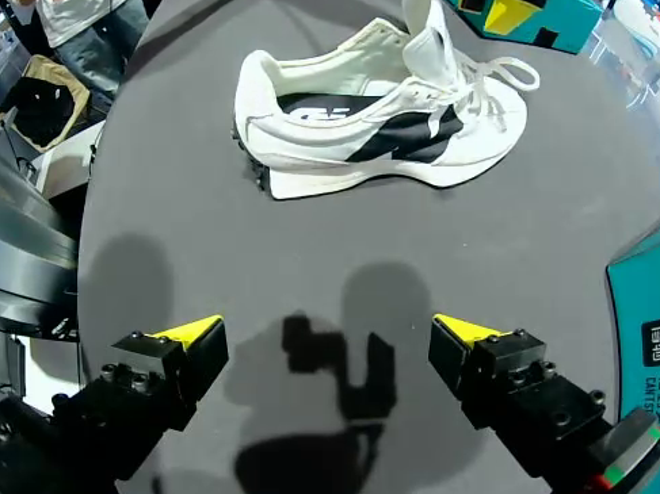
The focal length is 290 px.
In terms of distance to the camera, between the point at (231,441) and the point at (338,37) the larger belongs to the point at (338,37).
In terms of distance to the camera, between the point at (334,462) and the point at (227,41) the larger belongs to the point at (227,41).
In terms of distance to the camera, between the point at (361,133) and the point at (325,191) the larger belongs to the point at (325,191).
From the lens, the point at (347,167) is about 24.0 centimeters away.
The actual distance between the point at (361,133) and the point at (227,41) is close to 32.4 centimeters.
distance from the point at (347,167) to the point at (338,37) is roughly 24.2 centimeters
